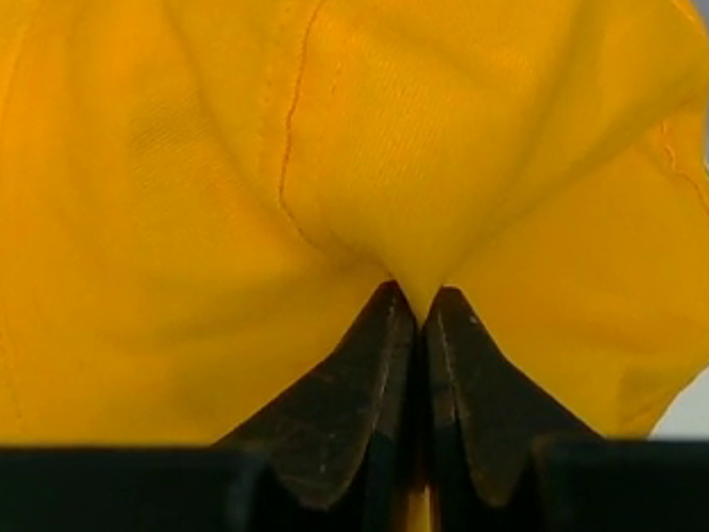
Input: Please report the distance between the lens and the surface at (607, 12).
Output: 6.3 in
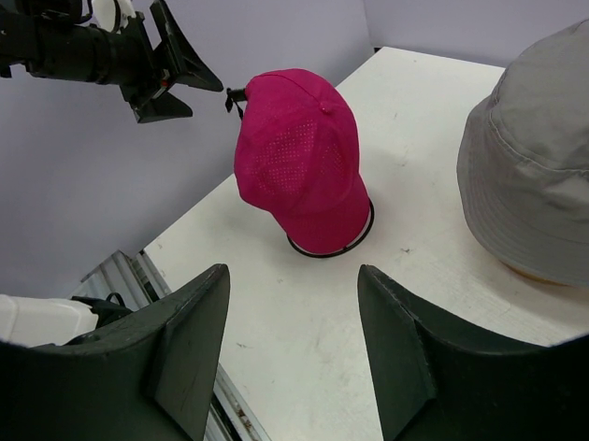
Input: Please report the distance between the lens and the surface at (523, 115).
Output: 11.7 in
